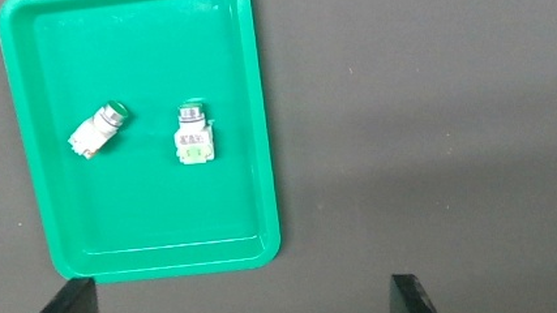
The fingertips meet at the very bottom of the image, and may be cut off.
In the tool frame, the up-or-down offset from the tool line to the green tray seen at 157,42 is 11.1 centimeters up.
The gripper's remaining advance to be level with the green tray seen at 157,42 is 39.4 centimeters.
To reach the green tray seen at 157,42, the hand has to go left.
